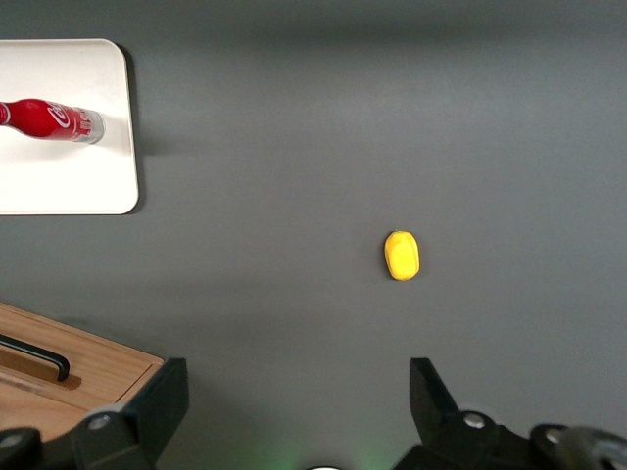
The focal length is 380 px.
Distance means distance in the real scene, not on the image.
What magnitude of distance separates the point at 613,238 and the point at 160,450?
28.72 inches

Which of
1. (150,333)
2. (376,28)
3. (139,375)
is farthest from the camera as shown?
(150,333)

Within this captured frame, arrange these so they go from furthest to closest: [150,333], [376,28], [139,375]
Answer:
[150,333], [139,375], [376,28]

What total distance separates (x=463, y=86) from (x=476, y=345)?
428mm

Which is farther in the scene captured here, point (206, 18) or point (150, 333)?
point (150, 333)

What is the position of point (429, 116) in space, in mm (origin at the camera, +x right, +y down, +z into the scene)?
(172, -185, 581)

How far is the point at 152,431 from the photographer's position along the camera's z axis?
0.112 metres

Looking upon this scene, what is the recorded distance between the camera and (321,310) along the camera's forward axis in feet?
2.115

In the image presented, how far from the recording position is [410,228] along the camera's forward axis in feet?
2.017

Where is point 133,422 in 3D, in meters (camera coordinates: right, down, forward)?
(-0.052, 0.052, 0.105)

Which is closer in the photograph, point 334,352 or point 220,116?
point 220,116

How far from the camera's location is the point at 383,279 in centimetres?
63.2

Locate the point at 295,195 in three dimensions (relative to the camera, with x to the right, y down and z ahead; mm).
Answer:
(-37, -64, 609)

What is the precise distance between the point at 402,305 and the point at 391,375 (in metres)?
0.133

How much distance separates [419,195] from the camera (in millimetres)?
605

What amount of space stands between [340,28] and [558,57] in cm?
33.1

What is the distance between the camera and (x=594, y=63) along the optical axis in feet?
1.843

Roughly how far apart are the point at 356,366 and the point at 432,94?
469mm

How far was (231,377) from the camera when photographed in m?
0.672

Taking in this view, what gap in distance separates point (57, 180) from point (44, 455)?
0.648 metres

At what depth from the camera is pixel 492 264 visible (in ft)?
2.044

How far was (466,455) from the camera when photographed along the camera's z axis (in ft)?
0.264

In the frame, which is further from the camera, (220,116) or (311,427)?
(311,427)
